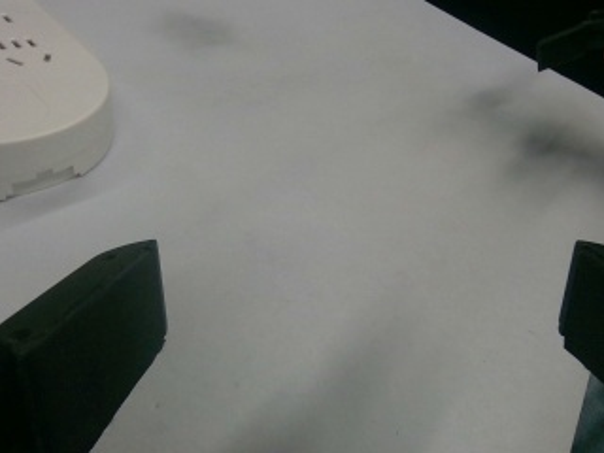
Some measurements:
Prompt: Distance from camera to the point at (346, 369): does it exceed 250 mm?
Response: no

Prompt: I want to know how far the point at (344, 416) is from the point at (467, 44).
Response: 472 mm

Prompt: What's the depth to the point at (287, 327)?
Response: 174 mm

